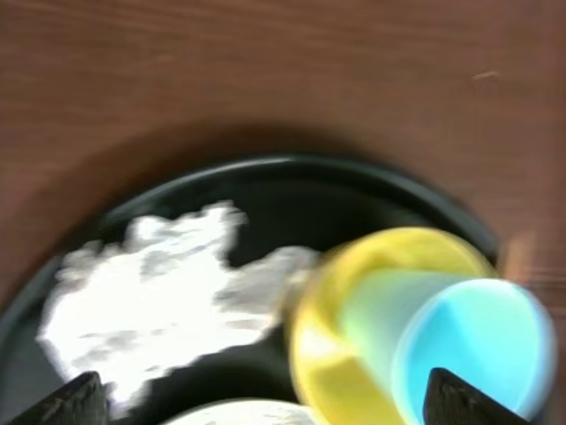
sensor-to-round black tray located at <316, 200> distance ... 10.0 in
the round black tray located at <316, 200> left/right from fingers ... 1.1 in to the right
